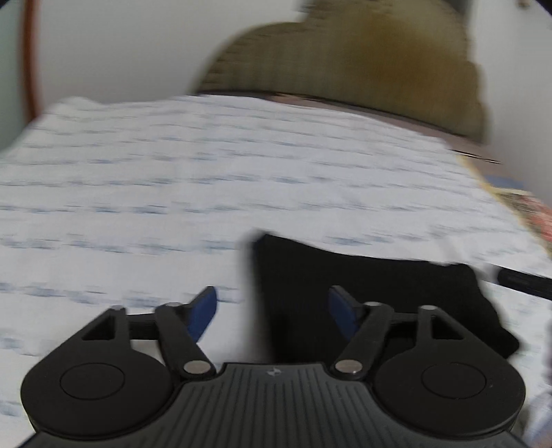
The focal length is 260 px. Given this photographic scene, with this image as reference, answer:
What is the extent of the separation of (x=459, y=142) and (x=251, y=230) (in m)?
1.468

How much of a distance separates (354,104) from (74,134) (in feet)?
3.720

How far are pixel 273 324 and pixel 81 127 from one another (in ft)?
1.909

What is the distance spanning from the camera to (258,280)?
252mm

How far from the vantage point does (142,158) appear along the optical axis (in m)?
0.377

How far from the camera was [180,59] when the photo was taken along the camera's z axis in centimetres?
88.6

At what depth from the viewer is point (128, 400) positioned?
0.043 metres

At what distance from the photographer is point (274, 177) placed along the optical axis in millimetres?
394

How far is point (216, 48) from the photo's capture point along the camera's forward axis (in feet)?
2.917

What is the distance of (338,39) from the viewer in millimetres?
858

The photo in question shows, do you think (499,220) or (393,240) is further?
(499,220)

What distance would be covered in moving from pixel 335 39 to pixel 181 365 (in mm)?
1200

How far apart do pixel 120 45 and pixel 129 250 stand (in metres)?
1.104

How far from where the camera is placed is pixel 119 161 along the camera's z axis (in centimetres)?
36.2

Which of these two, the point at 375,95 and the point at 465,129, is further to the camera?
the point at 465,129

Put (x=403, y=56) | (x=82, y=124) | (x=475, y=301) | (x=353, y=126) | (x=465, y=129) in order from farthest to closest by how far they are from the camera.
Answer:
(x=465, y=129), (x=403, y=56), (x=353, y=126), (x=82, y=124), (x=475, y=301)

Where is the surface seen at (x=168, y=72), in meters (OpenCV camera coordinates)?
(-0.480, -0.705, 0.907)

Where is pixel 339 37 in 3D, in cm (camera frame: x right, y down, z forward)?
(26.9, -83.3, 85.3)

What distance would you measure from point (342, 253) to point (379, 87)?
1.122 meters

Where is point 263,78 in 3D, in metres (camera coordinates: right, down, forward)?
(-0.055, -0.615, 0.901)

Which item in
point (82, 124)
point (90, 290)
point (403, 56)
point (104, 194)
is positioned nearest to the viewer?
point (90, 290)

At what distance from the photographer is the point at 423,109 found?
116.2cm

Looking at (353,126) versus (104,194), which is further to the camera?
(353,126)
